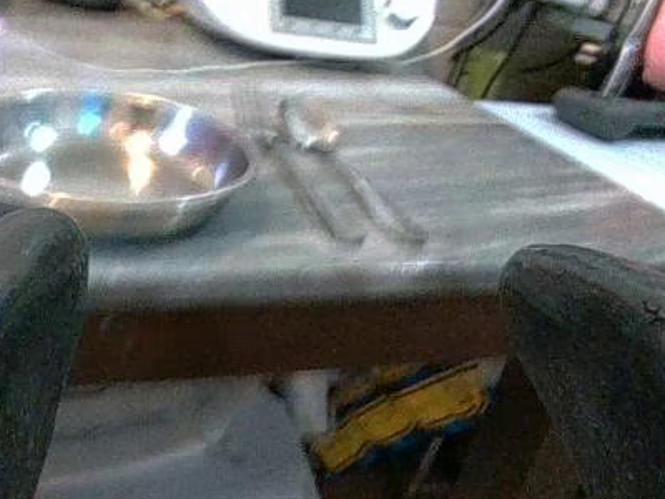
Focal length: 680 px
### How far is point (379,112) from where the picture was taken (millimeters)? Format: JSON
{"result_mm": 603}

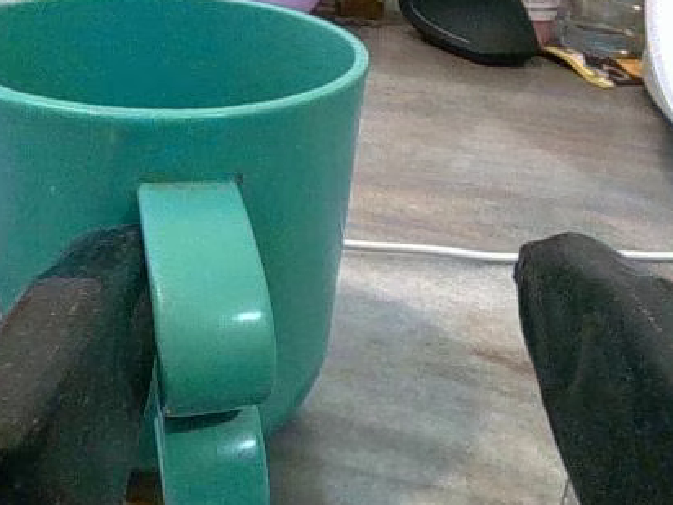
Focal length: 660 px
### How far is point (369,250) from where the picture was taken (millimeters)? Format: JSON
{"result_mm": 243}

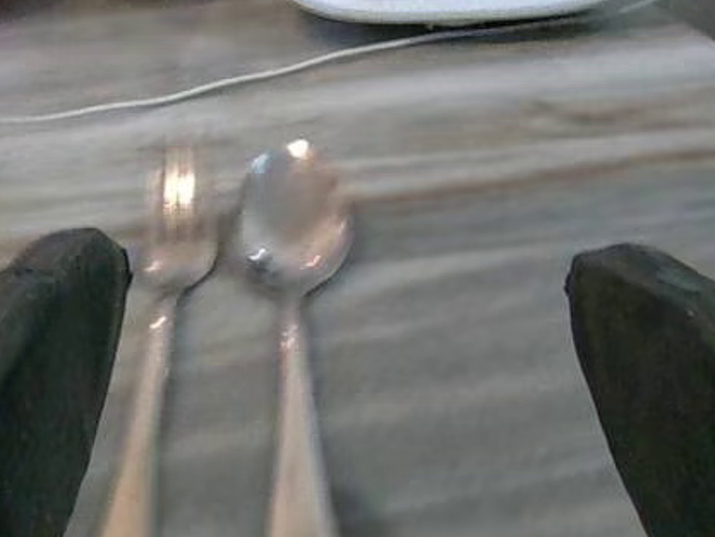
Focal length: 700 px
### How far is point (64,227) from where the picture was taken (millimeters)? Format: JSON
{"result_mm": 251}

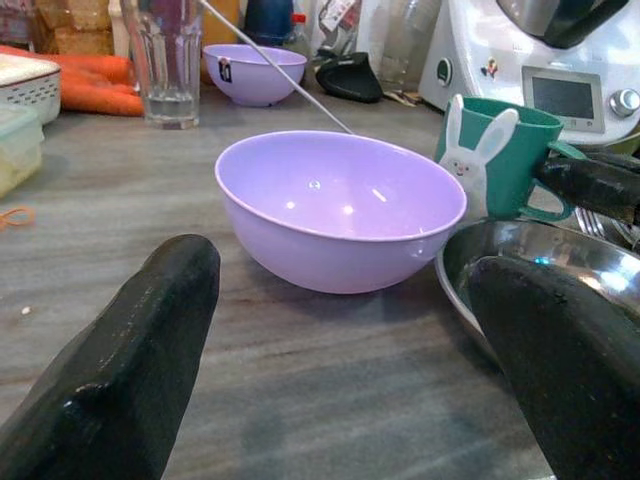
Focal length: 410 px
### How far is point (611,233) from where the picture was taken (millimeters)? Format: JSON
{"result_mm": 336}

